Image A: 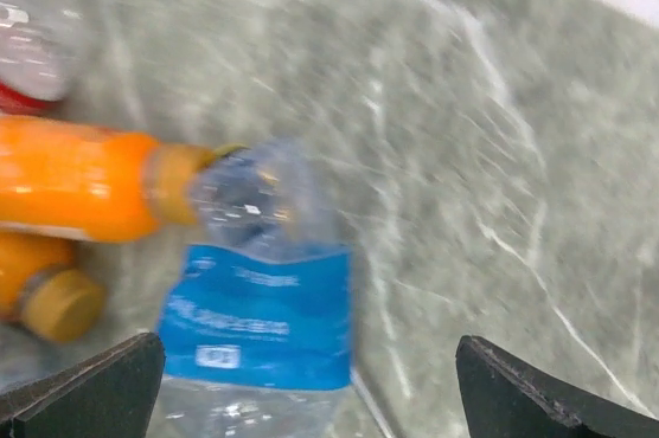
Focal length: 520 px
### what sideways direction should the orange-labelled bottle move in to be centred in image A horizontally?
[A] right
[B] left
[A]

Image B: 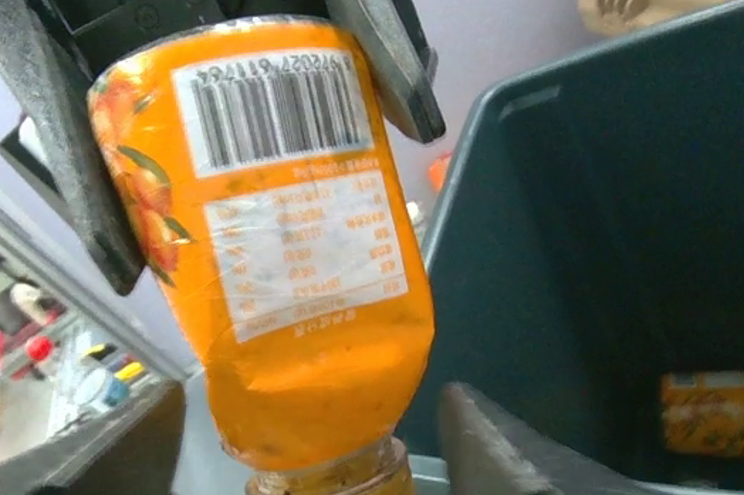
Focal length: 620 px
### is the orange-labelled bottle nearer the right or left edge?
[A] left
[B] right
[A]

